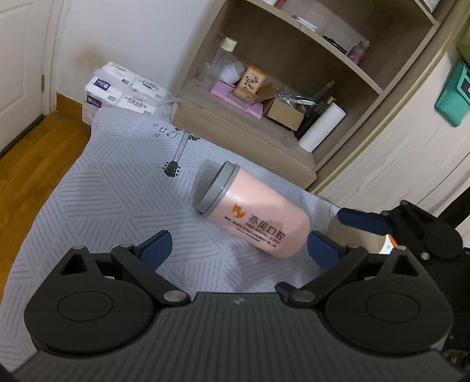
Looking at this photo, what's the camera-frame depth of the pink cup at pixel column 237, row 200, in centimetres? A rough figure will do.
19
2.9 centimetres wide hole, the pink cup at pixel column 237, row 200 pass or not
no
